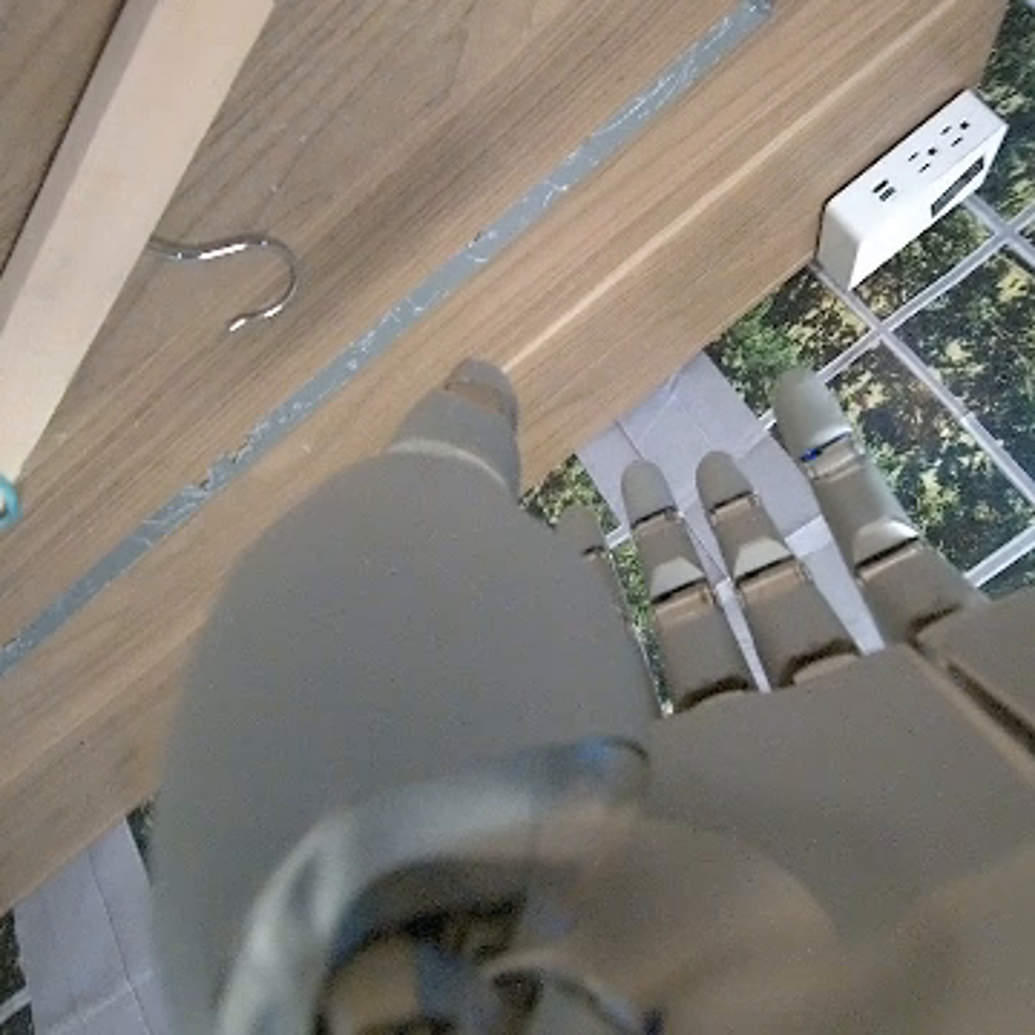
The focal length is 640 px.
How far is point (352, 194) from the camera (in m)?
0.28
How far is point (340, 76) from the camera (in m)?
0.24
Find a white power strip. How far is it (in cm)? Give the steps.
Position in the image: (930, 171)
Opposite edges: (883, 158), (933, 221)
Span in the image = √((933 - 883)² + (221 - 158)²) = 80 px
True span ≈ 6.8 cm
Distance = focal length × true span / span in the image = 640 × 6.8 / 80 = 54.4 cm
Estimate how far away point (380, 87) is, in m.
0.25
